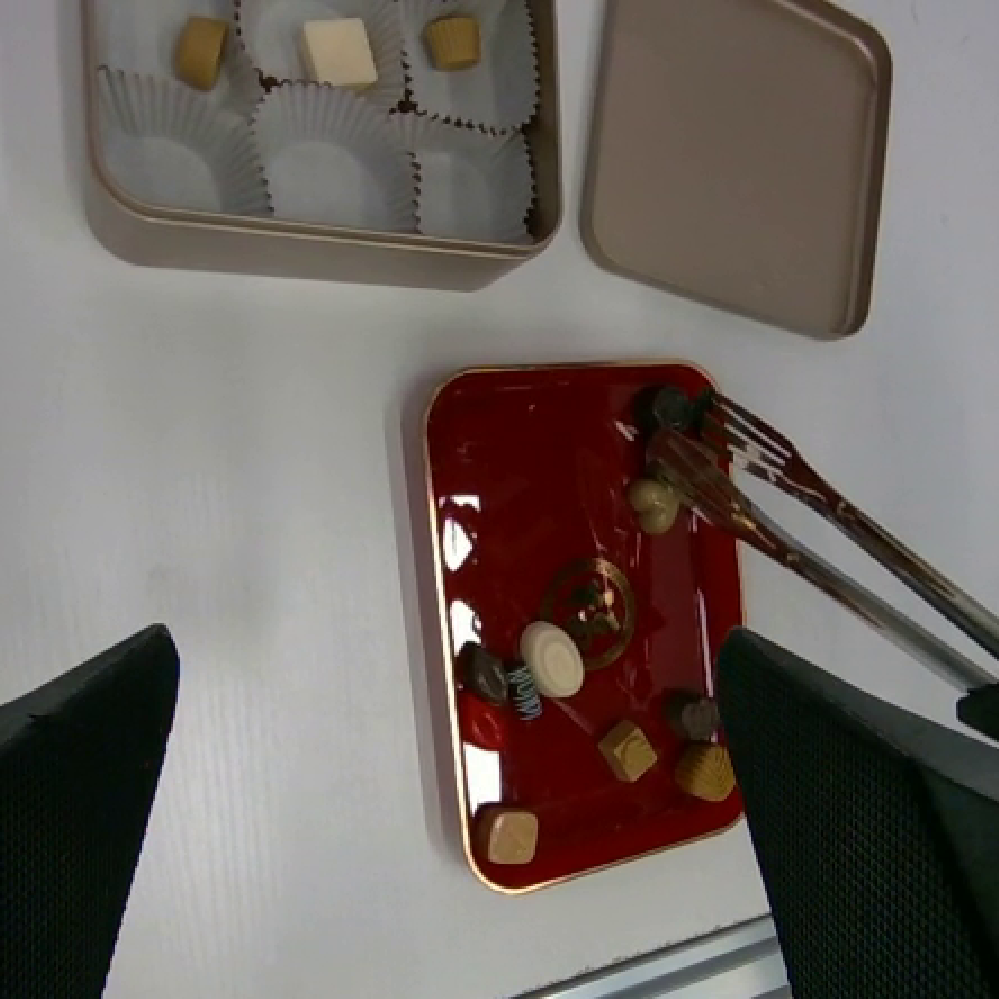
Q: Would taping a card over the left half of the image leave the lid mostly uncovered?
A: yes
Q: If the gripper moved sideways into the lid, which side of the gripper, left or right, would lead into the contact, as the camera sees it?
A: right
